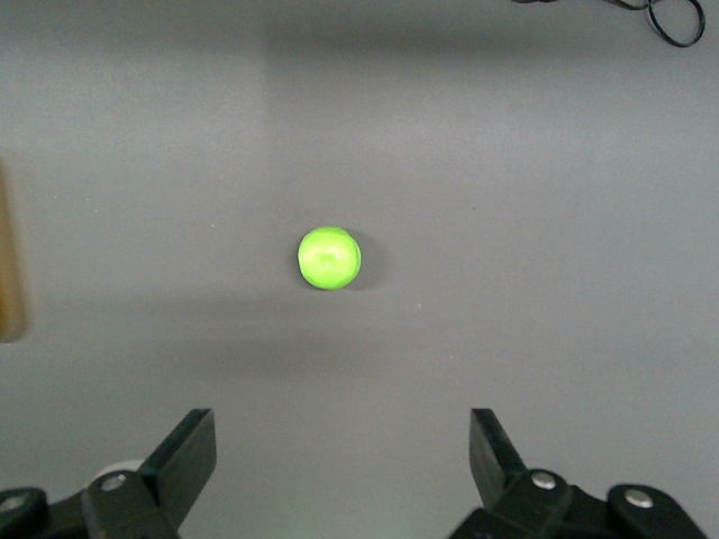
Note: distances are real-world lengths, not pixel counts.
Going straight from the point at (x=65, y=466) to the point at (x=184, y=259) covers 38 centimetres.
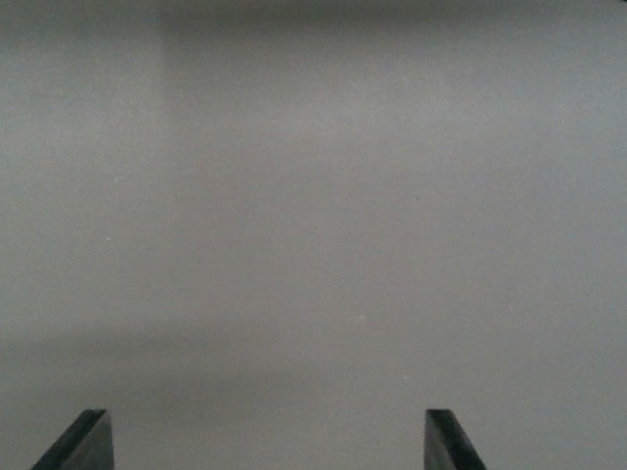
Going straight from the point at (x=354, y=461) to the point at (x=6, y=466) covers 41 centimetres.
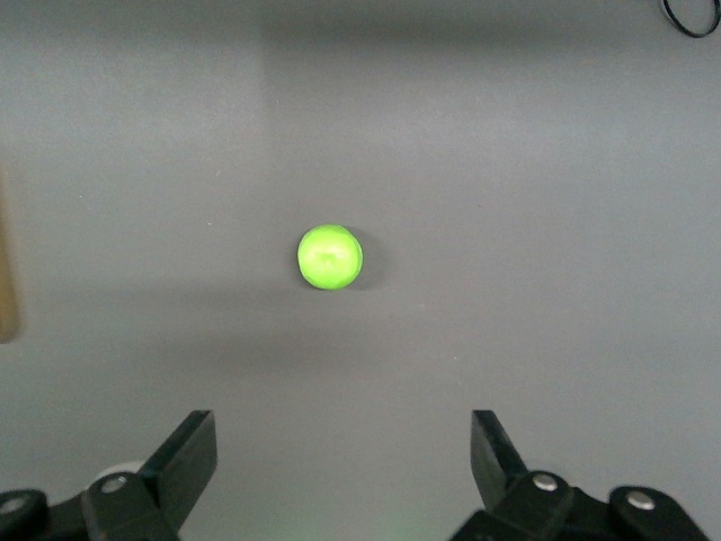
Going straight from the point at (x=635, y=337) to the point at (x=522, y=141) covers 31 centimetres.
